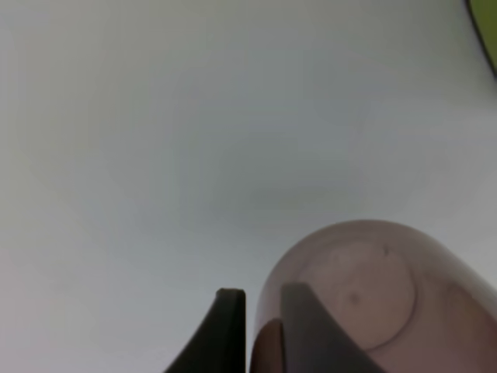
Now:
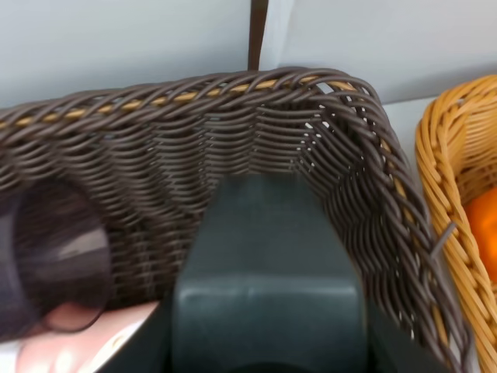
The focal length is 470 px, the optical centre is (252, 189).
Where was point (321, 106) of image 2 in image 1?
out of view
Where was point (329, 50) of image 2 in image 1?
out of view
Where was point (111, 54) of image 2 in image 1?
out of view
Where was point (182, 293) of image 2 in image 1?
moved
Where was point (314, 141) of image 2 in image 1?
out of view
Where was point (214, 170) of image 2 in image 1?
out of view
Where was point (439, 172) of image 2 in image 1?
out of view
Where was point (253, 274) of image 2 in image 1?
moved
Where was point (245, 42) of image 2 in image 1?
out of view
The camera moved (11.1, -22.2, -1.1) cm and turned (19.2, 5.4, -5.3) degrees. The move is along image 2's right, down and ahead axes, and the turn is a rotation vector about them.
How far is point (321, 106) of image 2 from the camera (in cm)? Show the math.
Match in image 1: out of view, so can't triangulate
Depth by eye ≈ 20.5 cm
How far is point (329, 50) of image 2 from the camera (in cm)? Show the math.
Match in image 1: out of view, so can't triangulate
Depth by eye ≈ 24.2 cm
